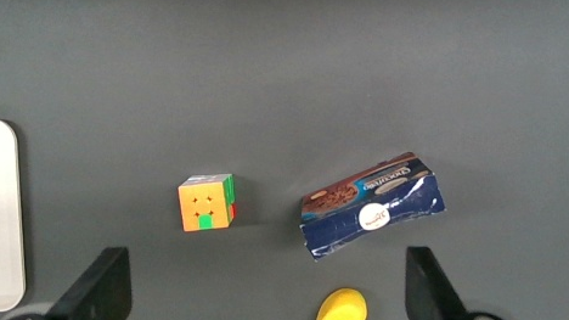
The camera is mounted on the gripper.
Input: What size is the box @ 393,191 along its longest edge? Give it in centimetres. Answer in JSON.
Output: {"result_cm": 15.7}
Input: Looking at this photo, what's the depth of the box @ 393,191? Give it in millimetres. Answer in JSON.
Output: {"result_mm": 533}
